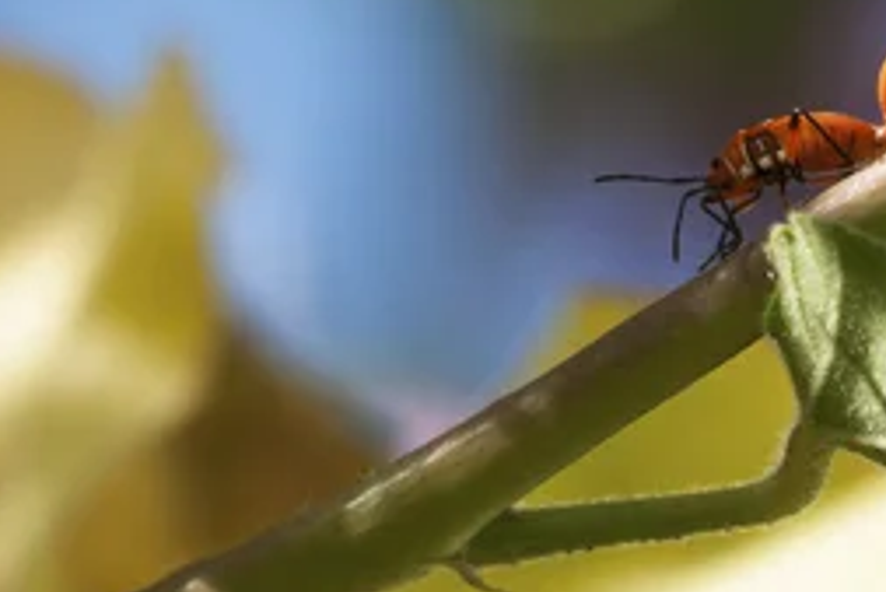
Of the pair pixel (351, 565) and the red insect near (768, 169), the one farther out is the red insect near (768, 169).
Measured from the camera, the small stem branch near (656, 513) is 14 cm away.
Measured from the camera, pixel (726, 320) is 14 cm away.
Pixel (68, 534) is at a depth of 21 cm.
